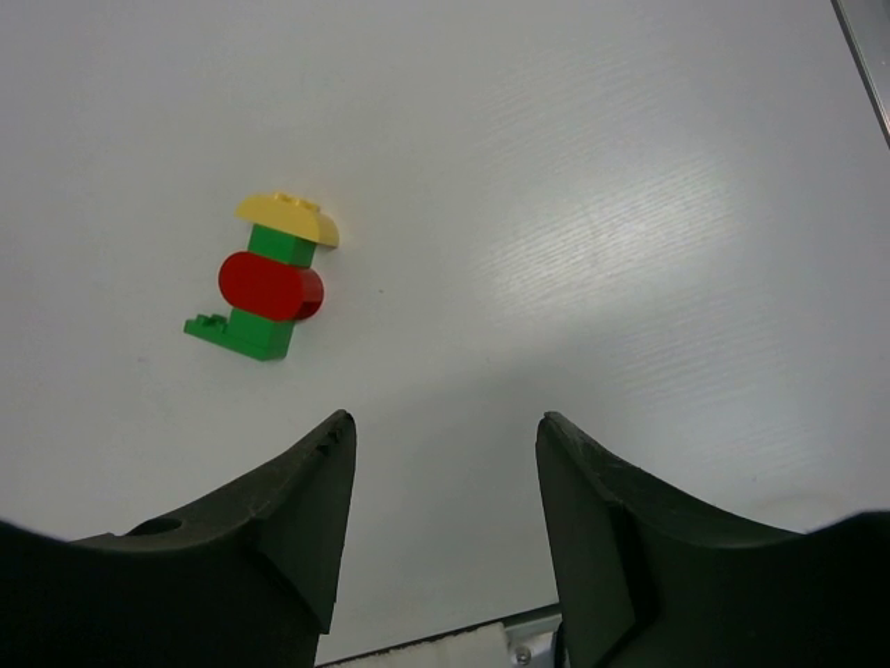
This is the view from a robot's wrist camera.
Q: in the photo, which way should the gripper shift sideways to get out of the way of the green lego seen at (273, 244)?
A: Right.
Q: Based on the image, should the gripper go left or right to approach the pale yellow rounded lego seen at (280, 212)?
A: Left.
